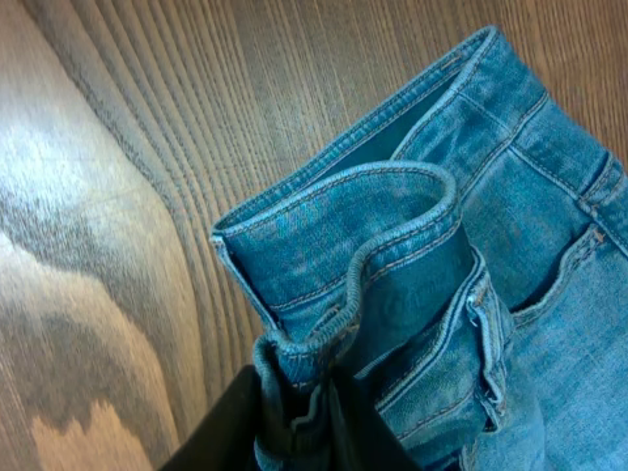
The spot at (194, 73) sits 19.5 cm from the camera.
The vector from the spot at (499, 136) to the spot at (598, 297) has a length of 9.1 cm.
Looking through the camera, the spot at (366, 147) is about 19.5 cm away.
